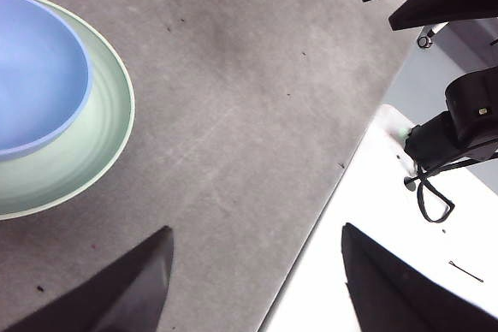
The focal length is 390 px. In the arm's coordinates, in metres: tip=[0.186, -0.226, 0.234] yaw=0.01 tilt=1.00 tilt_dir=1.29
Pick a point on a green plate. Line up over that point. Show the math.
Green plate: pixel (26, 185)
Going straight down, the gripper lands at: (144, 330)
Offset right in the image ≈ -0.100 m
Offset up in the image ≈ 0.085 m
Image right, in the arm's axes = (cos(yaw), sin(yaw)) = (cos(0.01), sin(0.01)) = (1.000, 0.010)
Image up, in the arm's axes = (-sin(yaw), cos(yaw)) = (-0.010, 1.000)
Move = offset right · image right + offset up · image up = -0.100 · (1.000, 0.010) + 0.085 · (-0.010, 1.000) = (-0.101, 0.084) m
Target = tip + move = (0.186, -0.226) + (-0.101, 0.084) = (0.085, -0.142) m
Distance to move = √((-0.101)² + 0.084²) = 0.131 m
Already lined up (within 0.02 m)? 0.131 ≥ 0.02, so no
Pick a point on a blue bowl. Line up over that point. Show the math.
Blue bowl: pixel (34, 67)
Going straight down, the gripper lands at: (144, 330)
Offset right in the image ≈ -0.120 m
Offset up in the image ≈ 0.174 m
Image right, in the arm's axes = (cos(yaw), sin(yaw)) = (cos(0.01), sin(0.01)) = (1.000, 0.010)
Image up, in the arm's axes = (-sin(yaw), cos(yaw)) = (-0.010, 1.000)
Move = offset right · image right + offset up · image up = -0.120 · (1.000, 0.010) + 0.174 · (-0.010, 1.000) = (-0.122, 0.173) m
Target = tip + move = (0.186, -0.226) + (-0.122, 0.173) = (0.064, -0.053) m
Distance to move = √((-0.122)² + 0.173²) = 0.212 m
Already lined up (within 0.02 m)? 0.212 ≥ 0.02, so no
